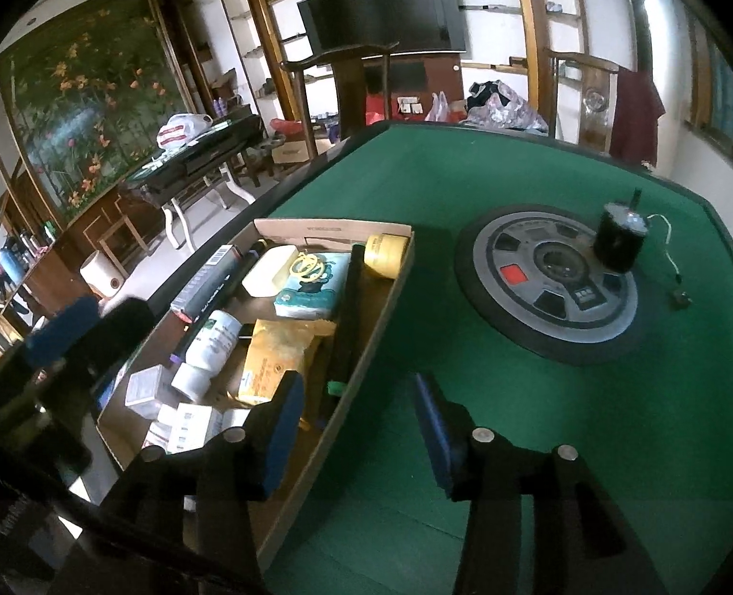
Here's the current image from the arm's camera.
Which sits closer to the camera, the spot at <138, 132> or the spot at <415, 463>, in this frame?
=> the spot at <415, 463>
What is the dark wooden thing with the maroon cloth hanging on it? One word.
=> Chair
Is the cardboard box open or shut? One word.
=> Open
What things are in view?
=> Green table, cardboard box, bottles, packets, round grey disc, chairs, gripper
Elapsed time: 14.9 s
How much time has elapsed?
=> 14.9 seconds
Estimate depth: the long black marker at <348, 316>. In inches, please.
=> 8.3in
